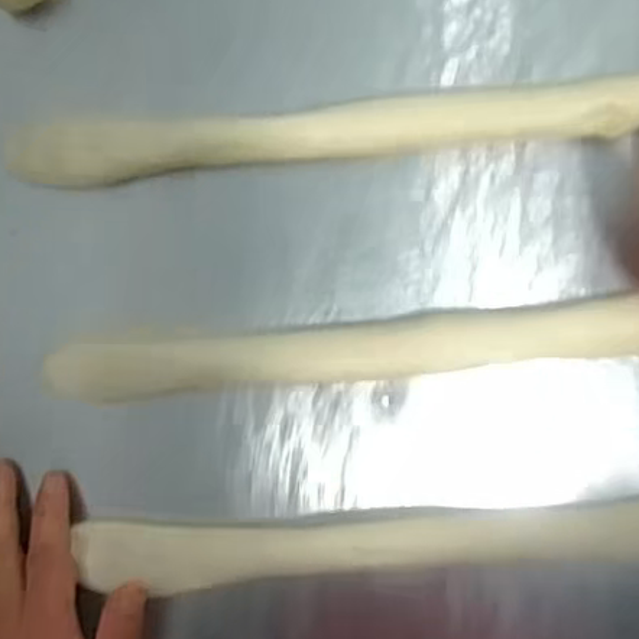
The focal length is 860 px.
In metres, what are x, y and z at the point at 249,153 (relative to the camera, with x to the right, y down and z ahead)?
(-0.037, -0.087, 0.447)

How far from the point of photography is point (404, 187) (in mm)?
446

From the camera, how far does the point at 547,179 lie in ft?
1.468

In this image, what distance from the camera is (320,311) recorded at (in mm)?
455

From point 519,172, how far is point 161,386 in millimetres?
219

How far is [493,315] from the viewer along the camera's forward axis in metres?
0.458

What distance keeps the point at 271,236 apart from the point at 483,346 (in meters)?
0.127

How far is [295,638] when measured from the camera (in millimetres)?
458

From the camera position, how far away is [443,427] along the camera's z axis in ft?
1.498

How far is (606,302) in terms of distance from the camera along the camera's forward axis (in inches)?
17.68

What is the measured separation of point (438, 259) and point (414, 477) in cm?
11.6

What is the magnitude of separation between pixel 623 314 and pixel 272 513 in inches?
8.34

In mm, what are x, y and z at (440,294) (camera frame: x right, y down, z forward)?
(64, -14, 454)

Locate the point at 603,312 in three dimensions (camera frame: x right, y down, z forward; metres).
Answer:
(0.149, -0.004, 0.449)

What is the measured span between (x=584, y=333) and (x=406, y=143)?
0.447 feet

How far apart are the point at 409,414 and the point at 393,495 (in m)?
0.043

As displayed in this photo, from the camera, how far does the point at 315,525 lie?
1.469 feet

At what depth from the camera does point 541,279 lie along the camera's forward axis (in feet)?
1.475
